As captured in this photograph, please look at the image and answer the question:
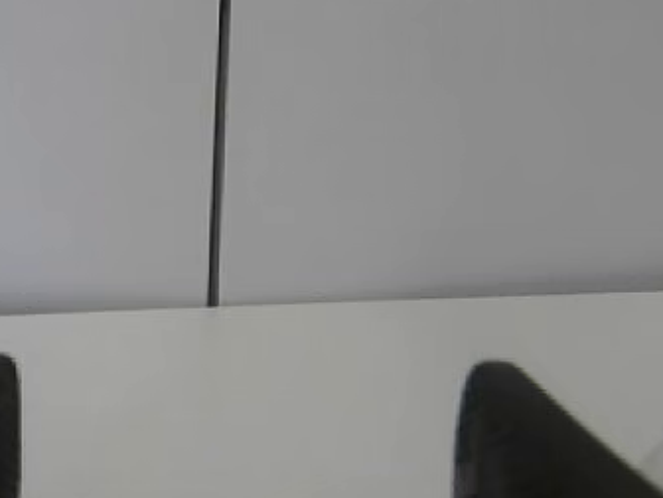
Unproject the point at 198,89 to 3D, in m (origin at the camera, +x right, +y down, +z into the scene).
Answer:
(-0.093, -0.111, 0.668)

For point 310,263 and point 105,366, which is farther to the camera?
point 310,263

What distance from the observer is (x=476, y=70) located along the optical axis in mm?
712

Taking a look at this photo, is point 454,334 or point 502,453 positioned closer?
point 502,453

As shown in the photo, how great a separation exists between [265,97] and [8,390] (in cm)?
58.7

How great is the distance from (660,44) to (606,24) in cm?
4.8

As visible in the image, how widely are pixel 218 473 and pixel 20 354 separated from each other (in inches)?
7.03

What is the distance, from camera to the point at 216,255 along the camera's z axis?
0.739m

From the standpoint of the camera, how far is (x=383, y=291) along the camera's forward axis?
0.789m

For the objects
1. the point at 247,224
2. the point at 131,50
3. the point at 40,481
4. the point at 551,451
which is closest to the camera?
the point at 551,451

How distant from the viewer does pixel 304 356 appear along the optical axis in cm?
70.3

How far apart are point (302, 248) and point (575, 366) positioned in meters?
0.211

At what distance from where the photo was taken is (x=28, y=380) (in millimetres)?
645

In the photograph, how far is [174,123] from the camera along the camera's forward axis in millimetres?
676

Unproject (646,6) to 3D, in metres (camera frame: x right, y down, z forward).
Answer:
(0.227, -0.176, 0.720)

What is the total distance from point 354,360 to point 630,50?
30.6 cm

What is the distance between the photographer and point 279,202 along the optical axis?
2.384 ft

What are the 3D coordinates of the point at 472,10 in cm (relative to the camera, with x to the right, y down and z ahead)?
(10.0, -16.8, 68.8)

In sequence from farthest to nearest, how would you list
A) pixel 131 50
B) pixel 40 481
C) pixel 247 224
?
pixel 247 224
pixel 131 50
pixel 40 481

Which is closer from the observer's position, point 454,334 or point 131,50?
point 131,50

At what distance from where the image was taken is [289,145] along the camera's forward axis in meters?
0.705

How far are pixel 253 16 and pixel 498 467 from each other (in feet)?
1.890

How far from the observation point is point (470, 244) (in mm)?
787
